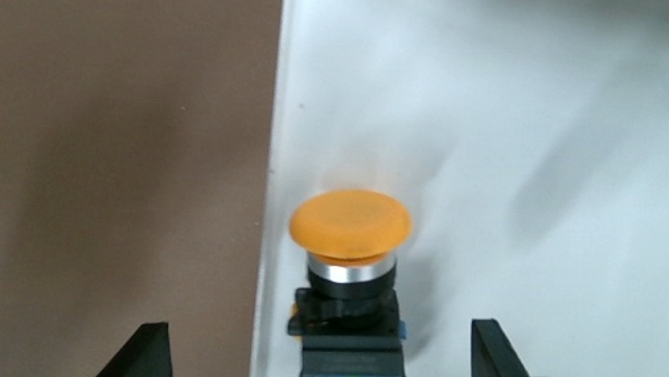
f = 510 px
<question>Quick one: is the orange cap under 8 centimetres wide?</question>
<answer>Yes</answer>
<question>Depth to the orange cap, please. I need it in centimeters.</question>
<answer>16</answer>
